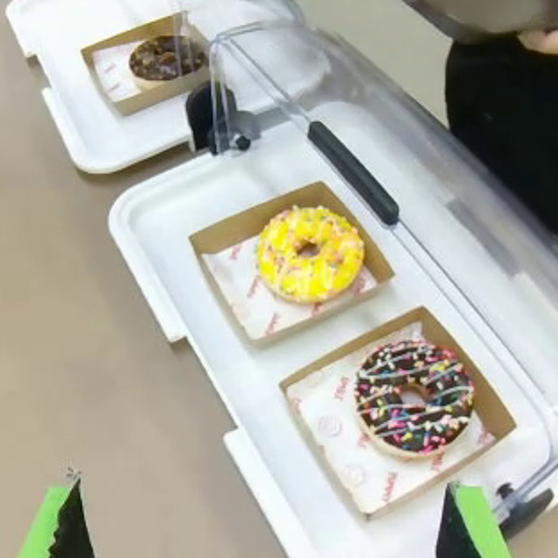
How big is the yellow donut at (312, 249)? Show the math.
Physical size ≈ 9.2 cm
Edges: (258, 255), (362, 255)
Size in the image = 362 - 258 = 104 px
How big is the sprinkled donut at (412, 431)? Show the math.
Physical size ≈ 9.1 cm
Edges: (356, 399), (473, 399)
Size in the image = 473 - 356 = 117 px
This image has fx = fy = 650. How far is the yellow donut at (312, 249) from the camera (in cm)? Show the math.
Distance = focal length · physical size / size in the image = 650 · 9.2 / 104 = 57.5 cm
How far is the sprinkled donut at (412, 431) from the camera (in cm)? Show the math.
Distance = focal length · physical size / size in the image = 650 · 9.1 / 117 = 50.6 cm
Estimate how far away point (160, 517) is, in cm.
49.1
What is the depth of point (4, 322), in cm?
60.2
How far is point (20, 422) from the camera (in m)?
0.546
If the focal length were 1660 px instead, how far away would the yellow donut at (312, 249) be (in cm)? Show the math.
Distance = focal length · physical size / size in the image = 1660 · 9.2 / 104 = 146.8 cm
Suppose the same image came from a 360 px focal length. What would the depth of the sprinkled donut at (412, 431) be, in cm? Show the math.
Distance = focal length · physical size / size in the image = 360 · 9.1 / 117 = 28.0 cm
